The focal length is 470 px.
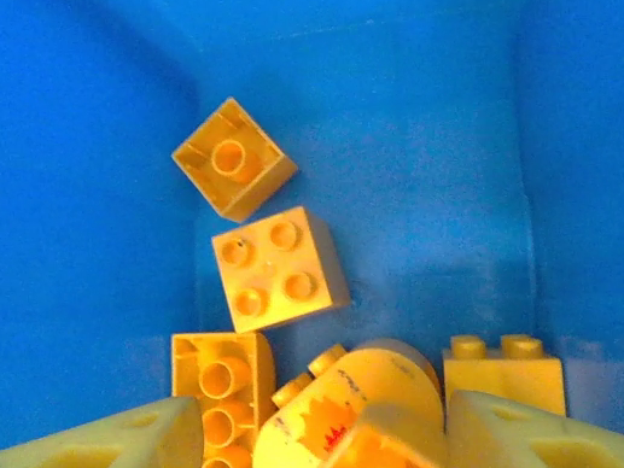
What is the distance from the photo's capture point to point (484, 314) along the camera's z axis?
0.532 feet

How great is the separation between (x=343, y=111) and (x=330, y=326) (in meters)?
0.083

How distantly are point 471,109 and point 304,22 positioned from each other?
0.235 feet

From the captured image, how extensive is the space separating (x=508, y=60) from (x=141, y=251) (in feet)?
0.487

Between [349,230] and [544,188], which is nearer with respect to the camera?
[544,188]

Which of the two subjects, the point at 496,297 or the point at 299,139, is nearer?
the point at 496,297

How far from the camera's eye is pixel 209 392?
0.161 m

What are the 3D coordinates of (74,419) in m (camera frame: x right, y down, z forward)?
(-0.069, 0.054, 0.137)

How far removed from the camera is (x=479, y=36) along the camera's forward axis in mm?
171

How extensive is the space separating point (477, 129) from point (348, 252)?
0.214 ft

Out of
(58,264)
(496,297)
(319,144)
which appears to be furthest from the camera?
(319,144)

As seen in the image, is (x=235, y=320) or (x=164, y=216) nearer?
(x=235, y=320)

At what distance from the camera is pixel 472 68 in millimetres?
172

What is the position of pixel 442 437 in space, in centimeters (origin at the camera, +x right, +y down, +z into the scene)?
(3.5, 5.5, 12.6)

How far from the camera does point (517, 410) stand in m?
0.079

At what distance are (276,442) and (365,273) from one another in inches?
2.60

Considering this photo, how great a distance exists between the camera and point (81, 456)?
7.2 centimetres

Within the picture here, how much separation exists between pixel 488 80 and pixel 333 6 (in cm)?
6.3

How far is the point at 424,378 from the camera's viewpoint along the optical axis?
0.443ft

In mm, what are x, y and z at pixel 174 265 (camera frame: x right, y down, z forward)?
(-53, 12, 181)

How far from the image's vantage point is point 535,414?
77mm

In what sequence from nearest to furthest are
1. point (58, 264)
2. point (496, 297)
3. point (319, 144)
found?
point (58, 264) < point (496, 297) < point (319, 144)

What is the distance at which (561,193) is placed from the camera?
0.130 m
